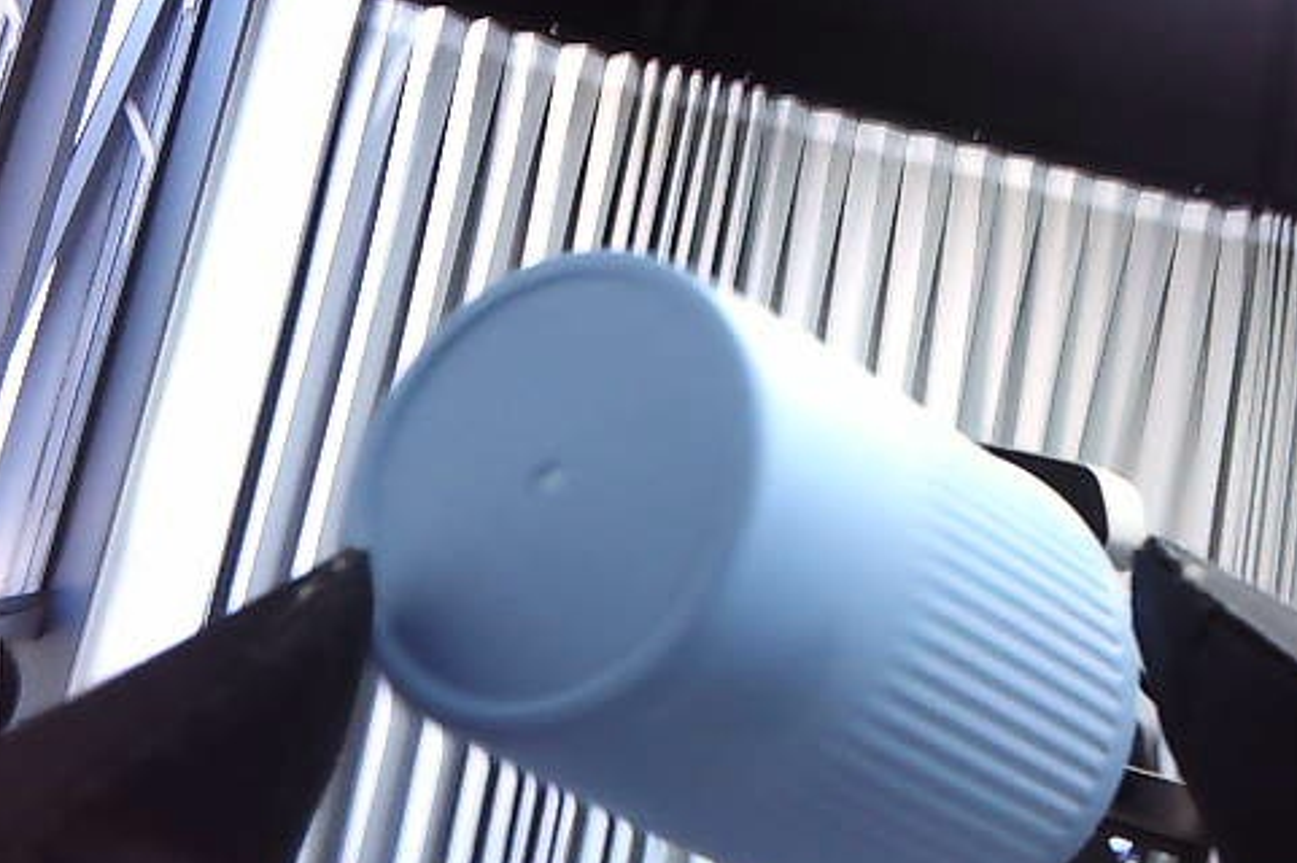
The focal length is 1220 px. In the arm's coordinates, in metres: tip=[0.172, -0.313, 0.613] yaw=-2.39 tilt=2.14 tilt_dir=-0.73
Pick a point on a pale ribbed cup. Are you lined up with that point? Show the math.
Pale ribbed cup: at (761, 602)
Going straight down, the gripper lands at: (725, 782)
Offset right in the picture ≈ 0.001 m
Offset up in the picture ≈ -0.016 m (as if seen from straight overhead; perspective puts the point's pixel above the landing spot)
Picture right, in the arm's axes = (cos(yaw), sin(yaw)) = (cos(-2.39), sin(-2.39)) = (-0.731, -0.683)
Picture up, in the arm's axes = (-sin(yaw), cos(yaw)) = (0.683, -0.731)
Move = offset right * picture right + offset up * picture up = 0.001 * (-0.731, -0.683) + (-0.016) * (0.683, -0.731) = (-0.012, 0.011) m
Goal = tip + move = (0.172, -0.313) + (-0.012, 0.011) = (0.160, -0.302) m
Length of the move = sqrt((-0.012)^2 + 0.011^2) = 0.016 m
Lined up (within 0.02 m)? 0.016 < 0.02, so yes
